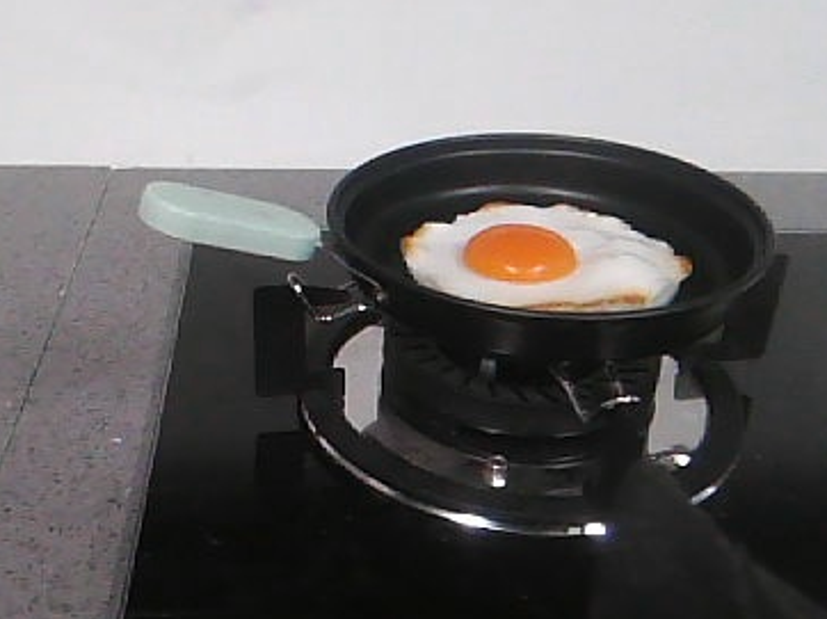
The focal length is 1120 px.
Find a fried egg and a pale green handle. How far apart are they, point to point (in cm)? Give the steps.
Fried egg: at (512, 256), depth ~ 42.8 cm
Pale green handle: at (197, 215), depth ~ 36.6 cm
Offset in the image plane ~ 11.7 cm
Depth offset = 42.8 - 36.6 = 6.2 cm
Straight-line distance = sqrt(offset in the image plane**2 + depth offset**2) = sqrt(11.7**2 + 6.2**2) = 13.2 cm
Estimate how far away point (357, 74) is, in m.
0.68
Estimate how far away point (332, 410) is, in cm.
44.5
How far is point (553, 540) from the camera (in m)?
0.40
